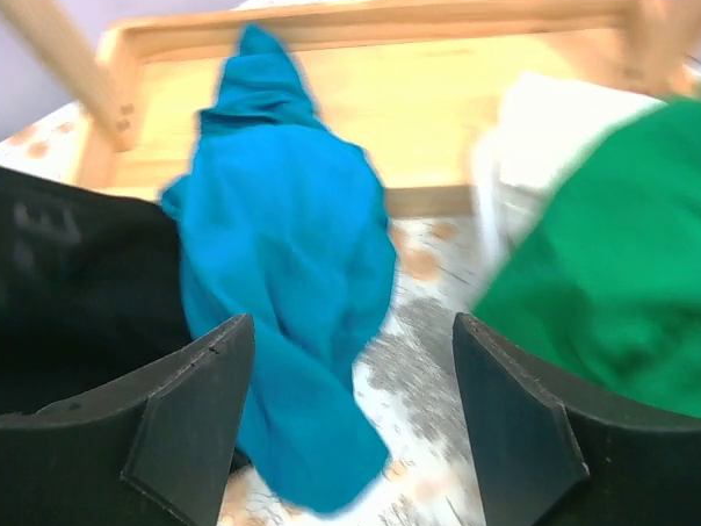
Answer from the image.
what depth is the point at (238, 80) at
45.6 centimeters
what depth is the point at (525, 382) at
8.9 centimeters
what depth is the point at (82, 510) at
6.2 centimeters
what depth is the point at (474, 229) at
40.8 centimeters
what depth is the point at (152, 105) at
50.9 centimeters
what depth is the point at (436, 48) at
49.6 centimeters
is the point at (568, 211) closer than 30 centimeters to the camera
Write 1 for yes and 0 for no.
1
